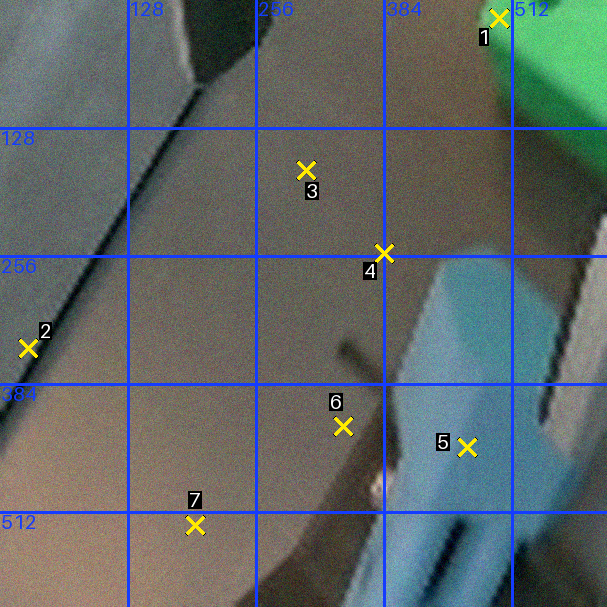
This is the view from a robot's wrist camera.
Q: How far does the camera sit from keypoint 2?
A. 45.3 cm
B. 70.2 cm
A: A. 45.3 cm
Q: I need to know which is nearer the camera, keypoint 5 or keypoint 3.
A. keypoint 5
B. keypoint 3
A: A. keypoint 5
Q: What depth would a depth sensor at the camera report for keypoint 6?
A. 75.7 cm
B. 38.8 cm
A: B. 38.8 cm
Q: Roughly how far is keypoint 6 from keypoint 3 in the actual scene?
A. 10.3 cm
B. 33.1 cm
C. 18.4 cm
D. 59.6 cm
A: A. 10.3 cm
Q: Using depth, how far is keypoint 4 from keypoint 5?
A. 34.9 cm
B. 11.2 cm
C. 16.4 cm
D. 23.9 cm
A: C. 16.4 cm
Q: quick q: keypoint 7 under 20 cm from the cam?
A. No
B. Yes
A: A. No
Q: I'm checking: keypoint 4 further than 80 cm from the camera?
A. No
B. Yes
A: A. No
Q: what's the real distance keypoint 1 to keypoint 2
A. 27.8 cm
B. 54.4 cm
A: A. 27.8 cm
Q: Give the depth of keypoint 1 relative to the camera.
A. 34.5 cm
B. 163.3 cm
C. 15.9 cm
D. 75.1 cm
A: A. 34.5 cm
